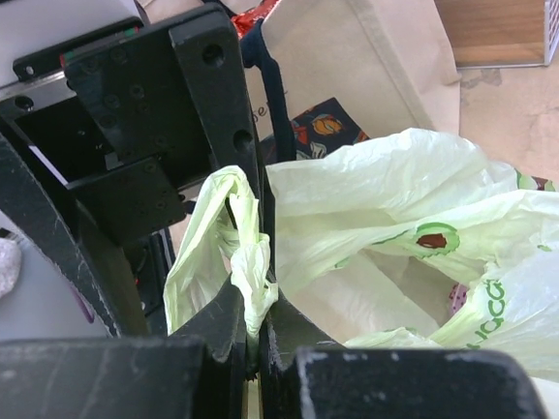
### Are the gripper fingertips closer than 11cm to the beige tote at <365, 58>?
no

